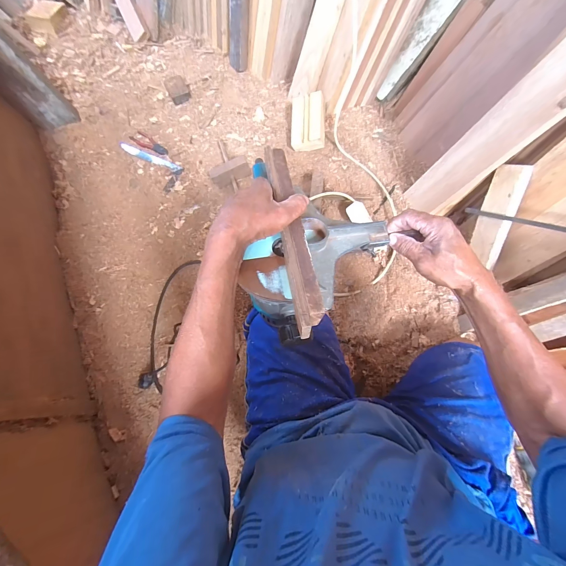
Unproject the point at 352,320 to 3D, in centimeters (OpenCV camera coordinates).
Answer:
(19.5, 10.5, 76.9)

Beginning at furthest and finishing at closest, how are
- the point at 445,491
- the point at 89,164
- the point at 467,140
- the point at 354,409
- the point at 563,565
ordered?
the point at 89,164, the point at 467,140, the point at 354,409, the point at 445,491, the point at 563,565

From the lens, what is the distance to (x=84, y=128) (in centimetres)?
107.7

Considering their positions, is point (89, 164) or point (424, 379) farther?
point (89, 164)

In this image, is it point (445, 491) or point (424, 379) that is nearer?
point (445, 491)

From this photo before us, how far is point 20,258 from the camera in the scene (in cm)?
66.6

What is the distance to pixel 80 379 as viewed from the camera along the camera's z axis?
2.269 ft

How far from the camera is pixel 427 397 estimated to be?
54.2 centimetres

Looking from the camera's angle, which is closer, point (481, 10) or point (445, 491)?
point (445, 491)

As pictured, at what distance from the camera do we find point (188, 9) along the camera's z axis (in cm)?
118.4

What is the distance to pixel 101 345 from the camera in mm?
754

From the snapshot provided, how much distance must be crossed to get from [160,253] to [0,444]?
1.894 feet

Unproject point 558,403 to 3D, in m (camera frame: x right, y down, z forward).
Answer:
(0.310, 0.136, 0.310)

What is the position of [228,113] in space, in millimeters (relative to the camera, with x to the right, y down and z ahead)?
(-211, -660, 1071)

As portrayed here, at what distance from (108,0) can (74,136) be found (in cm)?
76.2

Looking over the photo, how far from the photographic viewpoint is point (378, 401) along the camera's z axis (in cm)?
49.2

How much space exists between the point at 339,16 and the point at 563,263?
2.972 feet

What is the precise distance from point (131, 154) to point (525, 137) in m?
1.196

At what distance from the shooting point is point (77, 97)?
112.6 centimetres

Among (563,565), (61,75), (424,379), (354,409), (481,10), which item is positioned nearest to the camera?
(563,565)

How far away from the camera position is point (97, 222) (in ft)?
3.017

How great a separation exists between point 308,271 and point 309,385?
257mm

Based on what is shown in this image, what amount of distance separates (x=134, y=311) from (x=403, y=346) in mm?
772
